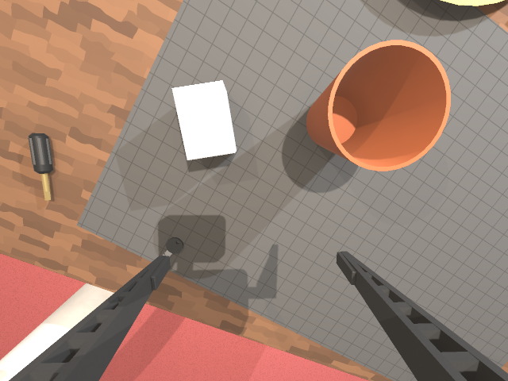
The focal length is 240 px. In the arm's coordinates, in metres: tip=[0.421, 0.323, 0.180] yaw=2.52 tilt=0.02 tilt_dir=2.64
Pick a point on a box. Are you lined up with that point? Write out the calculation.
Box: pixel (205, 120)
Going straight down, the gripper lands at: (249, 199)
Gap right in the picture ~ -0.039 m
Gap up in the picture ~ 0.087 m
Picture right, in the arm's axes = (cos(yaw), sin(yaw)) = (cos(2.52), sin(2.52)) = (-0.813, 0.582)
Picture up, in the arm's axes = (-sin(yaw), cos(yaw)) = (-0.582, -0.813)
Move = gap right * picture right + gap up * picture up = -0.039 * (-0.813, 0.582) + 0.087 * (-0.582, -0.813) = (-0.019, -0.093) m
Goal = tip + move = (0.421, 0.323) + (-0.019, -0.093) = (0.402, 0.230) m
Distance to move = sqrt((-0.019)**2 + (-0.093)**2) = 0.095 m
Lined up (within 0.02 m)? 0.095 >= 0.02, so no
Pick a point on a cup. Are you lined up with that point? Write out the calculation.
Cup: pixel (383, 106)
Going straight down, the gripper lands at: (249, 199)
Gap right in the picture ~ 0.126 m
Gap up in the picture ~ 0.096 m
Picture right, in the arm's axes = (cos(yaw), sin(yaw)) = (cos(2.52), sin(2.52)) = (-0.813, 0.582)
Picture up, in the arm's axes = (-sin(yaw), cos(yaw)) = (-0.582, -0.813)
Move = gap right * picture right + gap up * picture up = 0.126 * (-0.813, 0.582) + 0.096 * (-0.582, -0.813) = (-0.158, -0.005) m
Goal = tip + move = (0.421, 0.323) + (-0.158, -0.005) = (0.263, 0.318) m
Distance to move = sqrt((-0.158)**2 + (-0.005)**2) = 0.158 m
Lined up (within 0.02 m)? 0.158 >= 0.02, so no
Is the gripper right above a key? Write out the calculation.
Key: pixel (173, 246)
Going straight down, the gripper lands at: (249, 199)
Gap right in the picture ~ -0.094 m
Gap up in the picture ~ -0.055 m
Picture right, in the arm's axes = (cos(yaw), sin(yaw)) = (cos(2.52), sin(2.52)) = (-0.813, 0.582)
Picture up, in the arm's axes = (-sin(yaw), cos(yaw)) = (-0.582, -0.813)
Move = gap right * picture right + gap up * picture up = -0.094 * (-0.813, 0.582) + (-0.055) * (-0.582, -0.813) = (0.108, -0.010) m
Goal = tip + move = (0.421, 0.323) + (0.108, -0.010) = (0.529, 0.313) m
Distance to move = sqrt(0.108**2 + (-0.010)**2) = 0.108 m
Lined up (within 0.02 m)? 0.108 >= 0.02, so no
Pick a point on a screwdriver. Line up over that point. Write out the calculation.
Screwdriver: pixel (41, 159)
Going straight down, the gripper lands at: (249, 199)
Gap right in the picture ~ -0.216 m
Gap up in the picture ~ 0.053 m
Picture right, in the arm's axes = (cos(yaw), sin(yaw)) = (cos(2.52), sin(2.52)) = (-0.813, 0.582)
Picture up, in the arm's axes = (-sin(yaw), cos(yaw)) = (-0.582, -0.813)
Move = gap right * picture right + gap up * picture up = -0.216 * (-0.813, 0.582) + 0.053 * (-0.582, -0.813) = (0.145, -0.169) m
Goal = tip + move = (0.421, 0.323) + (0.145, -0.169) = (0.566, 0.154) m
Distance to move = sqrt(0.145**2 + (-0.169)**2) = 0.223 m
Lined up before the move (within 0.02 m)? 0.223 >= 0.02, so no
